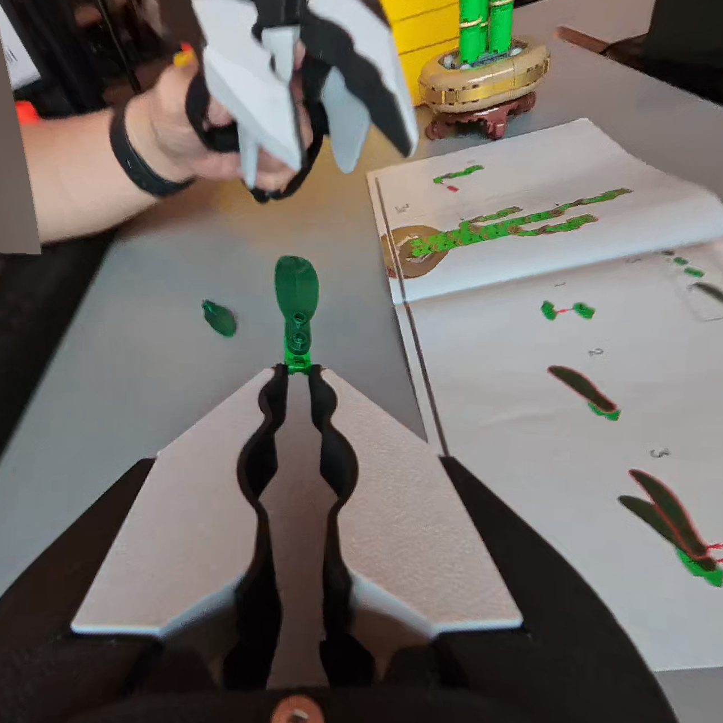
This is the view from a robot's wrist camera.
Input: Between the surface at <449, 274> and the leaf assembly at <296, 302>, what's closest to the camera?
Output: the leaf assembly at <296, 302>
Input: Out of the surface at <575, 107> and the desk at <145, 336>, which one is the farther away?
Output: the surface at <575, 107>
Input: What's the camera depth reading for the loose dark green leaf at <219, 317> in m?
Output: around 0.285 m
Input: How far away does the bamboo model at <485, 44> sit from the point where this was shot in m?
Output: around 0.416 m
